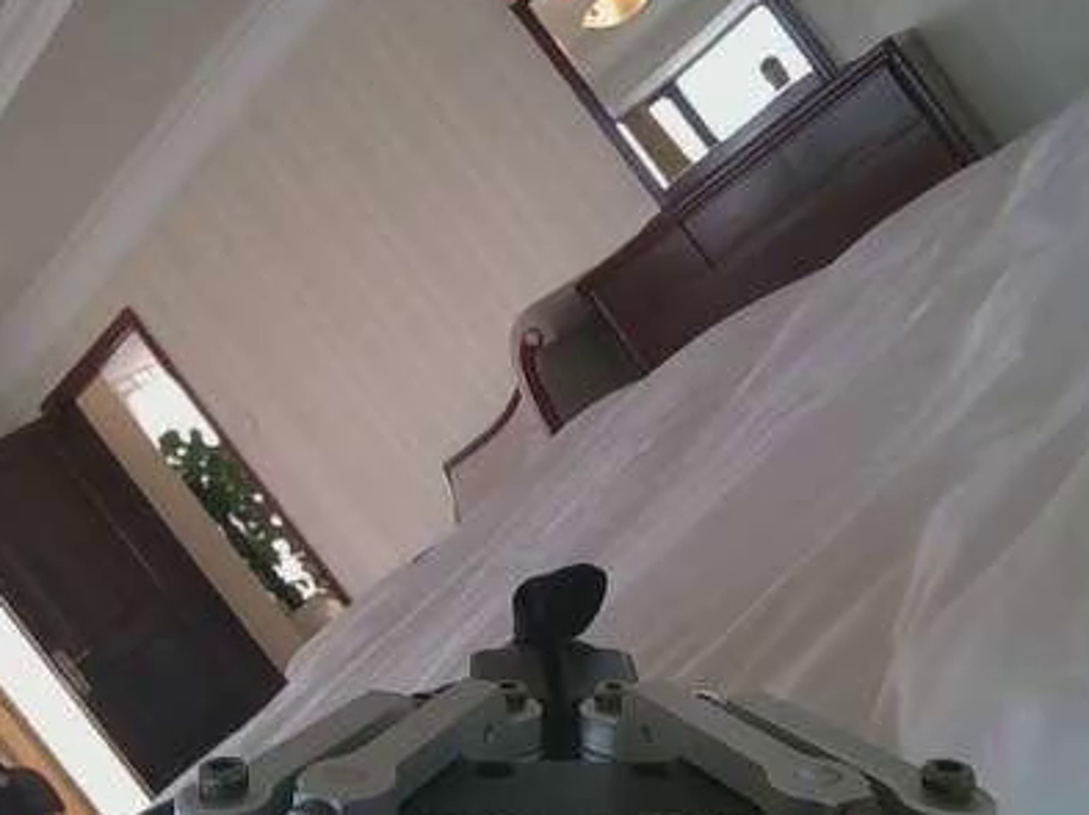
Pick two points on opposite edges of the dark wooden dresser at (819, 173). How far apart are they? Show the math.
Actual size ≈ 115.4 cm
Opposite edges: (609, 322), (946, 85)
Apparent size = √((946 - 609)² + (322 - 85)²) = 412 px
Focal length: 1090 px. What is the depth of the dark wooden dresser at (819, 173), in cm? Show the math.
Depth = focal length · actual size / apparent size = 1090 · 115.4 / 412 = 305.3 cm
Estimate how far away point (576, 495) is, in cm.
109.4
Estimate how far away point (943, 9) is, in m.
3.117
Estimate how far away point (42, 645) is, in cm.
480.7
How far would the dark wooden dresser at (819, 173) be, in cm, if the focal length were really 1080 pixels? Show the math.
Depth = focal length · actual size / apparent size = 1080 · 115.4 / 412 = 302.5 cm
